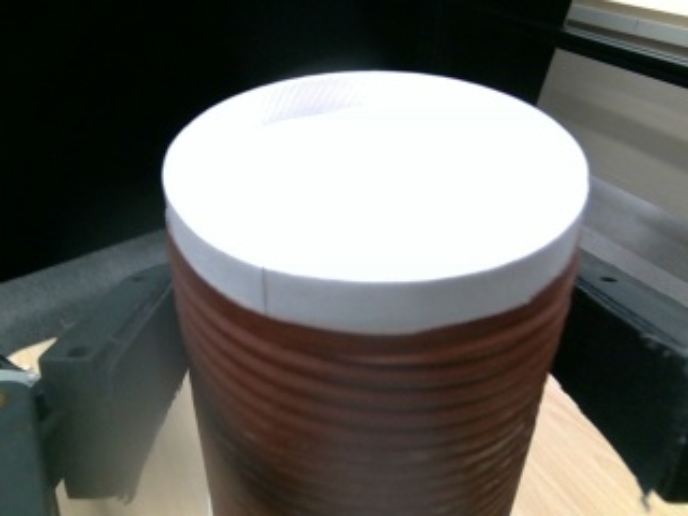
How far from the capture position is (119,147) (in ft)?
4.063

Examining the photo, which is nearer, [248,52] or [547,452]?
[547,452]

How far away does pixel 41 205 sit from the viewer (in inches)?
48.86

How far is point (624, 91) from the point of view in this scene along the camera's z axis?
1403mm

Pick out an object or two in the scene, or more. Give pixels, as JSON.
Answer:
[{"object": "top cup", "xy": [375, 299]}]

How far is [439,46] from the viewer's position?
1149 mm

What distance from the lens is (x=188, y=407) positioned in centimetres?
46.3

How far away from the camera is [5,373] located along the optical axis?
0.296 metres

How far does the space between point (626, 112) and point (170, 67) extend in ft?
4.291

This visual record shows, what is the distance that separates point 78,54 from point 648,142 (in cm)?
155.6

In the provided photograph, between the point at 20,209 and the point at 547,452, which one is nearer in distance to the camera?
the point at 547,452

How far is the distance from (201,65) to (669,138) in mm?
1310

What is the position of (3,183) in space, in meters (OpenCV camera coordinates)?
(-0.871, -0.190, 1.149)

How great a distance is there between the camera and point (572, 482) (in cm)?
41.0

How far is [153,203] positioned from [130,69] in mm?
418

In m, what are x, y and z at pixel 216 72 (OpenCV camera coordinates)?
(-0.340, -0.494, 1.222)

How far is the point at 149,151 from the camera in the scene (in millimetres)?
1289

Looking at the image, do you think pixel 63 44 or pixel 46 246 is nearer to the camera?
pixel 63 44
